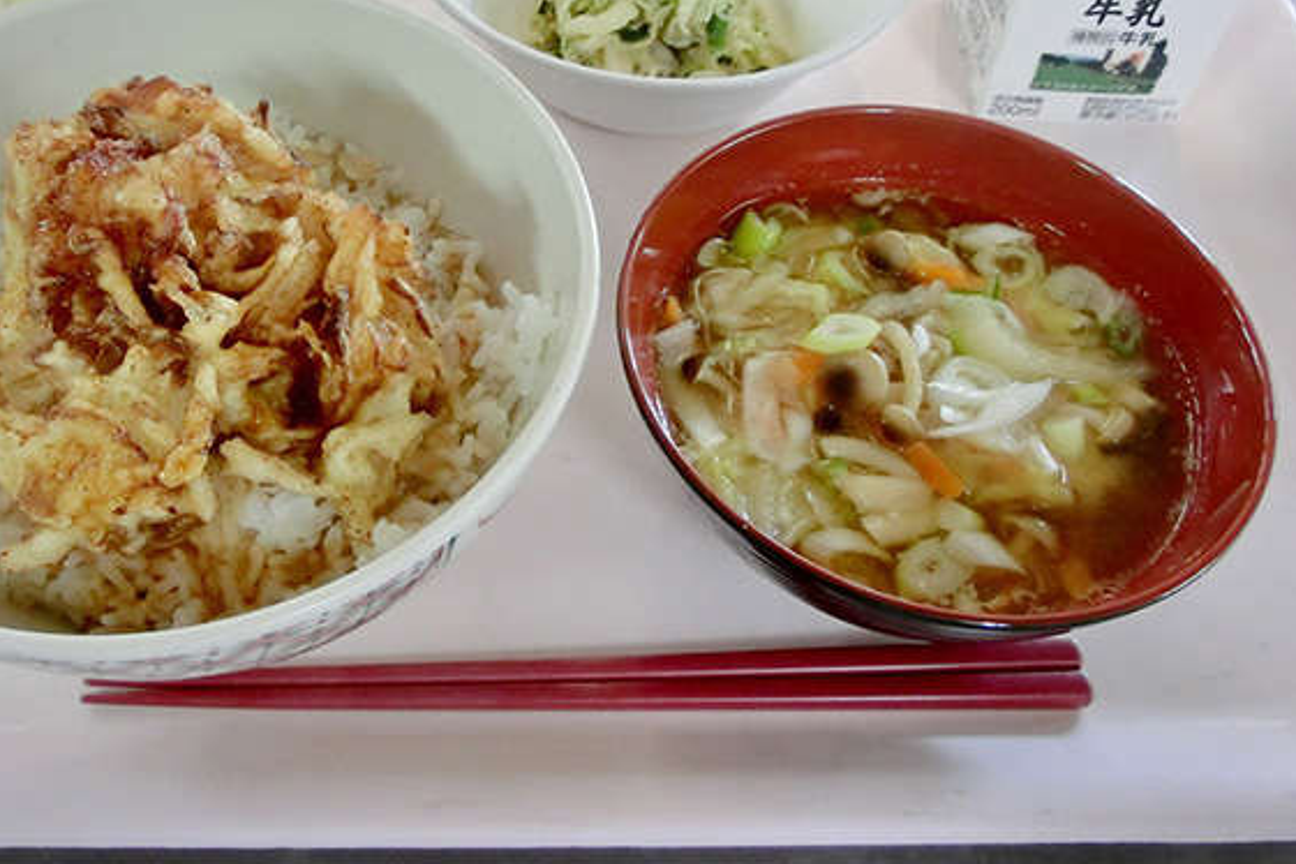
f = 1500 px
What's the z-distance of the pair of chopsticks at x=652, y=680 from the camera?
28.0 centimetres
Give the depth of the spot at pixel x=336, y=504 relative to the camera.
27.7 centimetres
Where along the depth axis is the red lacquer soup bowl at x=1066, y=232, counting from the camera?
32.6 centimetres
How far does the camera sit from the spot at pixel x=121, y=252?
28.5 centimetres
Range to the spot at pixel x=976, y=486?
29.5 centimetres
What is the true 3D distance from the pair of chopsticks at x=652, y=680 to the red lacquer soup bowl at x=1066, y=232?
13.6 centimetres
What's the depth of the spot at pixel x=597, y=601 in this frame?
29.5 centimetres
